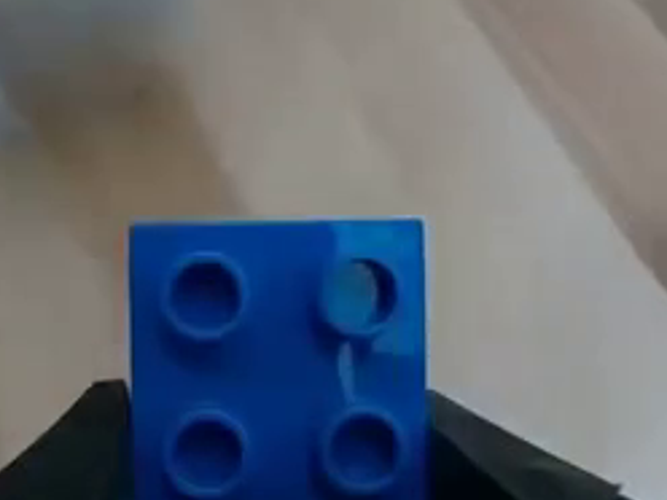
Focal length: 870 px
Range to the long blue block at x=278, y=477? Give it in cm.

From the viewpoint of this photo, the long blue block at x=278, y=477 is 8.9 cm away.

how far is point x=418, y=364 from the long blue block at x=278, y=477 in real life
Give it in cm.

The real-world distance between the long blue block at x=278, y=477 and point x=418, y=364 is approximately 1.8 cm.

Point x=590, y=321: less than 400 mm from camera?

yes

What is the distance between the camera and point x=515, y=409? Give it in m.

Point x=515, y=409 is at a depth of 0.209 m.

